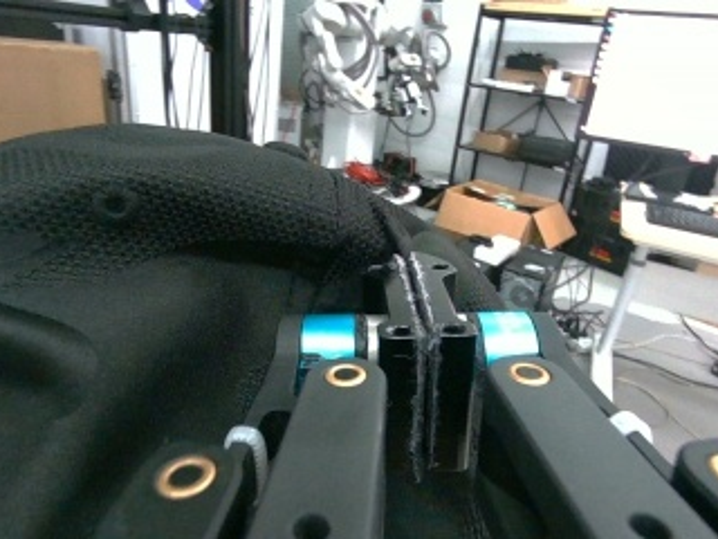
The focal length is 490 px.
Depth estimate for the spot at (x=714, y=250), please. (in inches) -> 45.8 inches
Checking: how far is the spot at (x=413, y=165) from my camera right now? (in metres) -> 3.191 metres
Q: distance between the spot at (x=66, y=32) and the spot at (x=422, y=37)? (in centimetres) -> 205.3 centimetres
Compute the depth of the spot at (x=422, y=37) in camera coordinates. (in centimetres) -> 301.2 centimetres
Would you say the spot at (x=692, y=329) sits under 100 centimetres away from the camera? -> no
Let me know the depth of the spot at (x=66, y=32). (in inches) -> 64.8 inches
